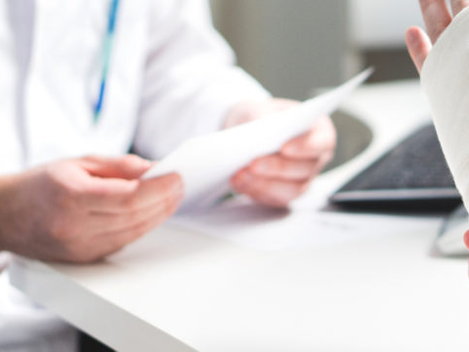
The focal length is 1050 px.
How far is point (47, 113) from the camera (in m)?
1.08
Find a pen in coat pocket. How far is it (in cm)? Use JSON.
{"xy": [107, 50], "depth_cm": 115.7}
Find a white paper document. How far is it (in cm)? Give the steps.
Location: (243, 145)
Endpoints: (144, 176), (372, 70)
Size in pixels = √((372 − 144)² + (176 − 70)²) = 251 px
Real size ≈ 22.6 cm
Distance from the camera = focal length × real size ÷ size in pixels = 1050 × 22.6 ÷ 251 = 94.5 cm
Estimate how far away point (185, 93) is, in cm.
123.7
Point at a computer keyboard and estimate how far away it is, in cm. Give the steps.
Location: (404, 178)
Endpoints: (330, 200), (447, 165)
Size in pixels = √((447 − 330)² + (200 − 165)²) = 122 px
Real size ≈ 12.2 cm
Distance from the camera = focal length × real size ÷ size in pixels = 1050 × 12.2 ÷ 122 = 105.0 cm
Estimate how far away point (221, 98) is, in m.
1.20
